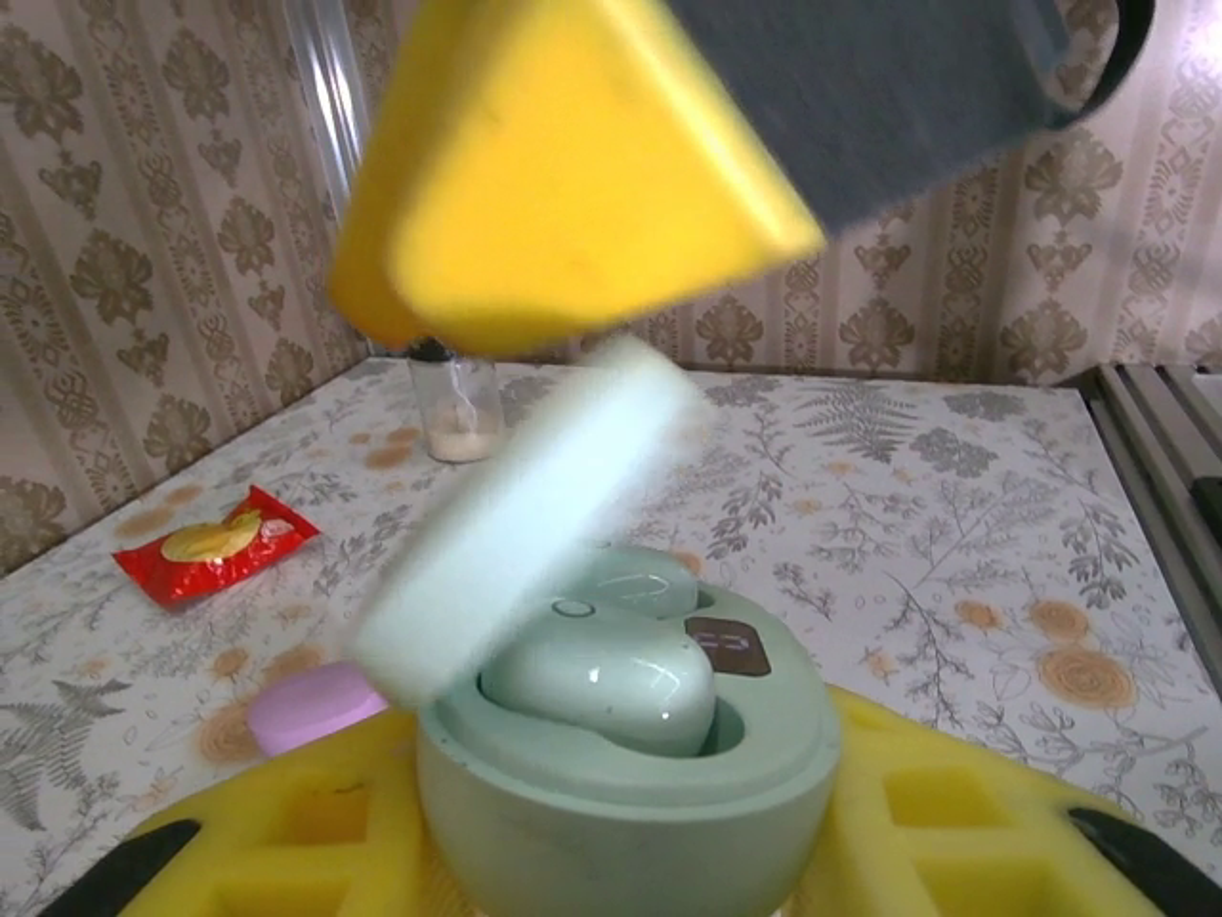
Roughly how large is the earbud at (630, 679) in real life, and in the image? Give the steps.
Real size ≈ 1.8 cm
Opposite edges: (516, 642), (714, 706)
Size in the image = √((714 - 516)² + (706 - 642)²) = 208 px
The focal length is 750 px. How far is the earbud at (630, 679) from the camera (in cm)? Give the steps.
Distance from the camera = focal length · real size / size in the image = 750 · 1.8 / 208 = 6.5 cm
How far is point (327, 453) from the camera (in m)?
0.63
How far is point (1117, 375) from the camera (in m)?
0.62
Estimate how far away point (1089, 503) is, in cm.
46.5
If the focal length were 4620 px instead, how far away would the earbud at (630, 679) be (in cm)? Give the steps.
Distance from the camera = focal length · real size / size in the image = 4620 · 1.8 / 208 = 40.0 cm
